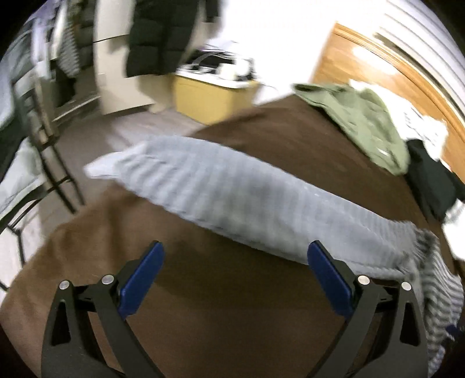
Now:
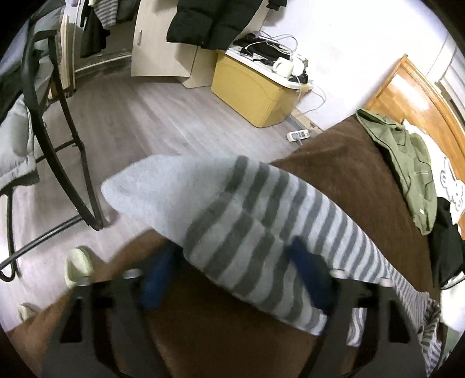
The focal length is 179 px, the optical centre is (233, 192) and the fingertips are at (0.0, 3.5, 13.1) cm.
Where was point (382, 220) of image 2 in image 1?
[309, 160]
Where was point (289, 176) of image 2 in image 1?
[187, 138]
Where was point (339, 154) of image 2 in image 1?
[252, 120]
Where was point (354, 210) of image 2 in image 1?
[262, 153]
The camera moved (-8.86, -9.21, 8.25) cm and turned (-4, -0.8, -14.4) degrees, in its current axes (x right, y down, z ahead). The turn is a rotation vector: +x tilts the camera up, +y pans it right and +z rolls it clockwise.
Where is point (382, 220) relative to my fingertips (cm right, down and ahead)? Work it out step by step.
Match in image 1: (309, 160)
Lens distortion: too large to triangulate
Depth by eye ≈ 21.5 cm
Right of the camera ≈ 24.3 cm
Down from the camera ≈ 4.6 cm
From the fingertips = (right, down, depth) - fingertips = (24.3, 4.6, 21.5) - (0.0, 3.5, 13.1) = (24.3, 1.1, 8.4) cm
Is that point where the fingertips would close? no
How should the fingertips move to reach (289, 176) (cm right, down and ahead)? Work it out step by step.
Match in image 1: (187, 138)
Lens distortion: too large to triangulate
Depth by eye ≈ 13.7 cm
Right of the camera ≈ 4.5 cm
Down from the camera ≈ -1.3 cm
From the fingertips = (right, down, depth) - fingertips = (4.5, -1.3, 13.7) - (0.0, 3.5, 13.1) = (4.5, -4.8, 0.6) cm
Is that point where the fingertips would close? no
